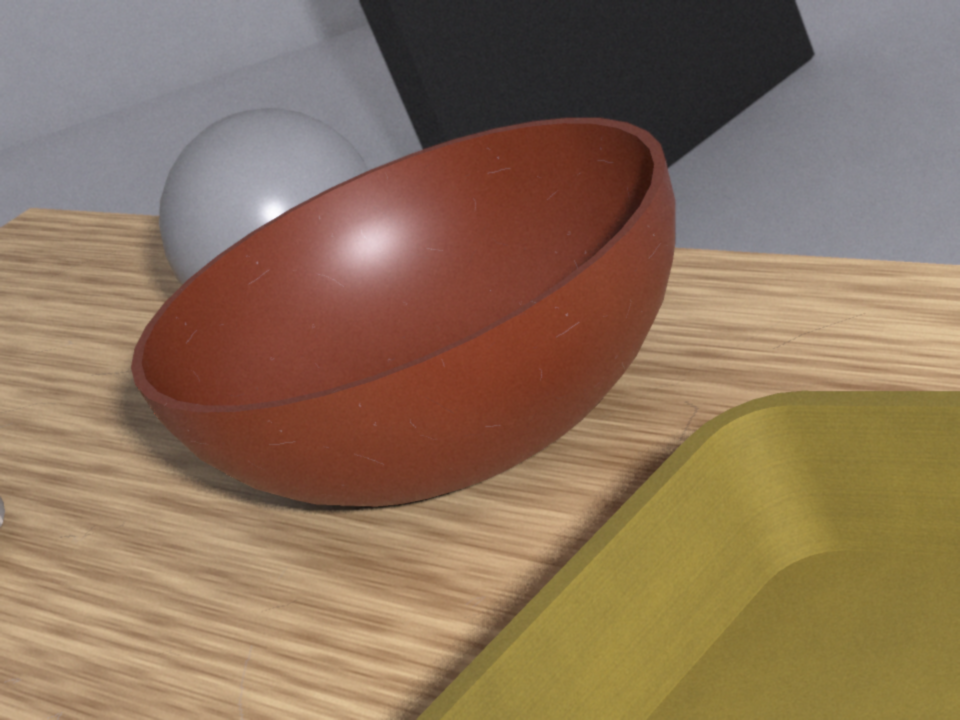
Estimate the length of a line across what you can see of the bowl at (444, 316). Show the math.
Real size ≈ 13.5 cm
Edges: (177, 438), (675, 212)
Size in the image = √((675 − 177)² + (438 − 212)²) = 547 px
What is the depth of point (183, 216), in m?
0.792
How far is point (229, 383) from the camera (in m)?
0.727
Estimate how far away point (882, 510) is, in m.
0.563
